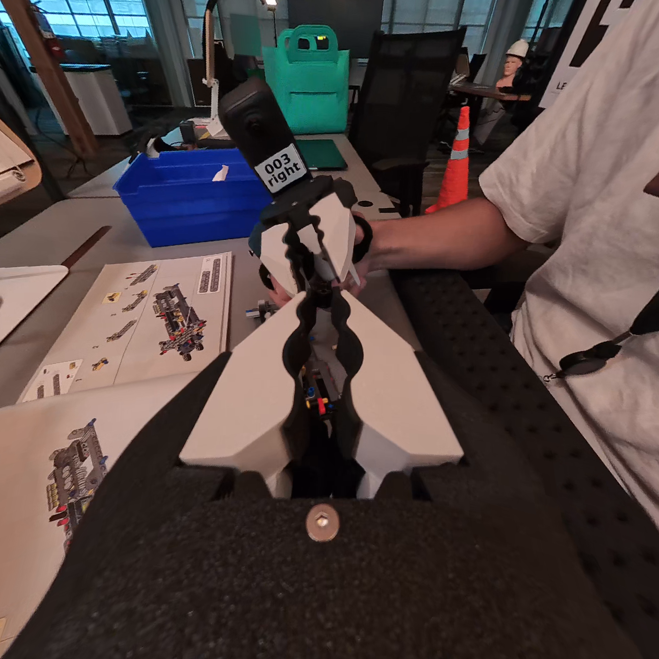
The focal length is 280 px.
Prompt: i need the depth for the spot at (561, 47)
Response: About 21.8 in

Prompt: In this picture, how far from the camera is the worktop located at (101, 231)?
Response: About 20.7 in

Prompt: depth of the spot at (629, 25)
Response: About 9.7 in

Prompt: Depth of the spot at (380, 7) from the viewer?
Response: About 186.0 in

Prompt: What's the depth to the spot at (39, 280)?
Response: About 16.1 in

